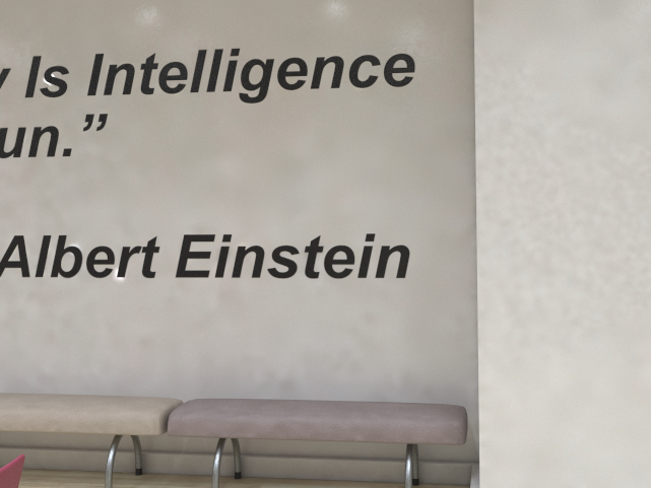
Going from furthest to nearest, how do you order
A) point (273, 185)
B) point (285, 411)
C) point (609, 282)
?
point (273, 185)
point (285, 411)
point (609, 282)

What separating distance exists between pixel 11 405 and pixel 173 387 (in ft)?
3.36

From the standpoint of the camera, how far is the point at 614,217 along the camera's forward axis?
15.8 ft

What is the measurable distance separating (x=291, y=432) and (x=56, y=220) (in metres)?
2.28

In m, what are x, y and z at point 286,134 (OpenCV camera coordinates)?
(-0.26, -0.74, 6.02)

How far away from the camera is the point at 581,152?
4.85 m

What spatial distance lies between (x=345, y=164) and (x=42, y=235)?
7.22 feet

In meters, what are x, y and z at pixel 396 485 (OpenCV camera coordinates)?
(0.46, 1.53, 5.83)

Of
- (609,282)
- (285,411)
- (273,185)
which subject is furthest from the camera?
(273,185)

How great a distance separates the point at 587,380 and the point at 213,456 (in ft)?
8.44

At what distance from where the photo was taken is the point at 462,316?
19.2 ft

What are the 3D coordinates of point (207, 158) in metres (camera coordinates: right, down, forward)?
(-0.80, -0.58, 6.12)

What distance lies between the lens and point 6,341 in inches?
253

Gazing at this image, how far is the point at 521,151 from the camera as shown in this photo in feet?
16.1

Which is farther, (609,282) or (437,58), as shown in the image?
(437,58)

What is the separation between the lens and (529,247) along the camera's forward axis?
194 inches

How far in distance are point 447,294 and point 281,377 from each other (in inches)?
48.7

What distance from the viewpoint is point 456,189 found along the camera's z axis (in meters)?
5.82

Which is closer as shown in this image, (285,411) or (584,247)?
(584,247)

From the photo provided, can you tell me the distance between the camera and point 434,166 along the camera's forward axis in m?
5.84

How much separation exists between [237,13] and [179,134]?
91cm

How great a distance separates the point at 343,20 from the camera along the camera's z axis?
5920 millimetres

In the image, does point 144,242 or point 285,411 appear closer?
point 285,411
